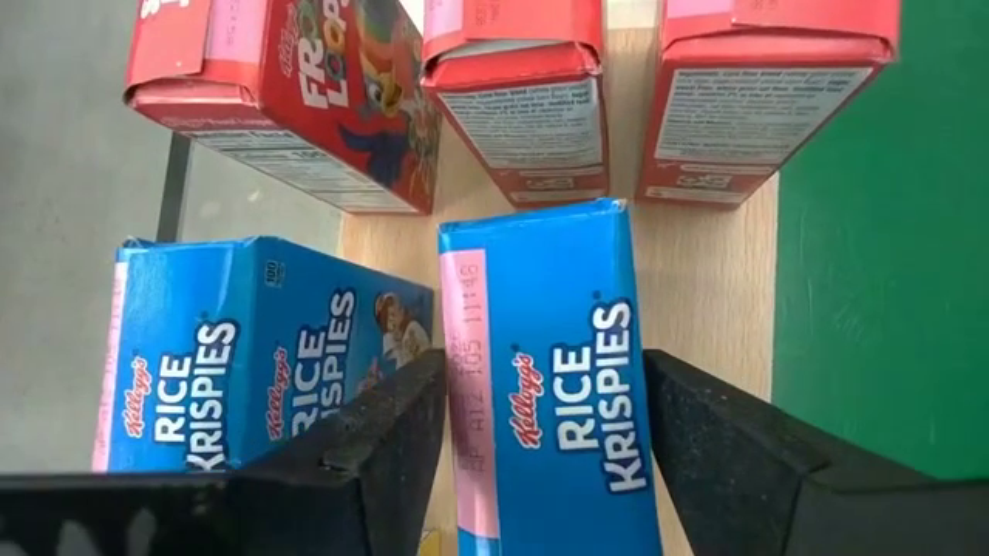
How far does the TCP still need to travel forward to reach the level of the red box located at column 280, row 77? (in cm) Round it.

About 4 centimetres.

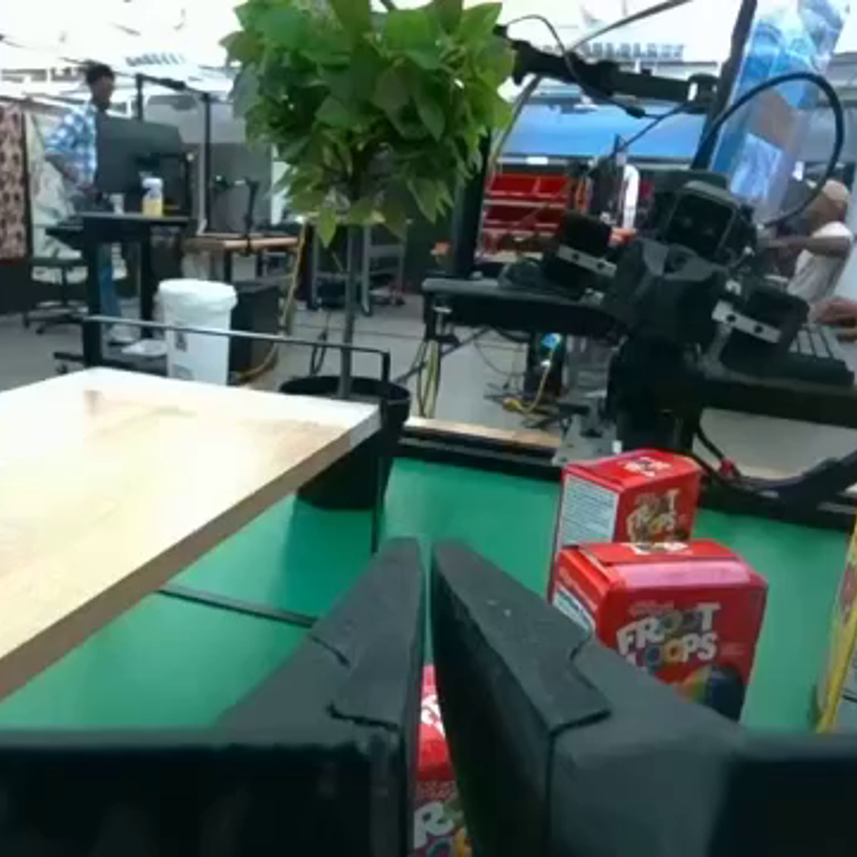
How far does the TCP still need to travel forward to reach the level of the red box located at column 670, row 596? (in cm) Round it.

About 17 centimetres.

